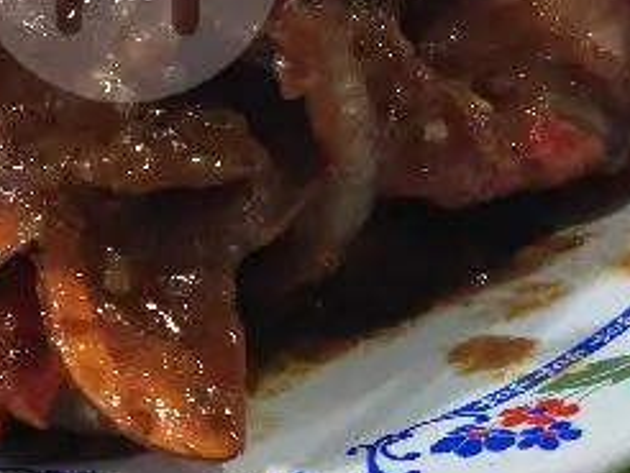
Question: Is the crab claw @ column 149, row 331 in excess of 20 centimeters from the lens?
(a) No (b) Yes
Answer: (b) Yes

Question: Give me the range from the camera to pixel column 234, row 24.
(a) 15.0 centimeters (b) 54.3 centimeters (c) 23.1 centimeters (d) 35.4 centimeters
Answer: (d) 35.4 centimeters

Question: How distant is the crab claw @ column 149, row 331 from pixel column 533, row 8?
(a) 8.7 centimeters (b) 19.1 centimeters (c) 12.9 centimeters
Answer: (a) 8.7 centimeters

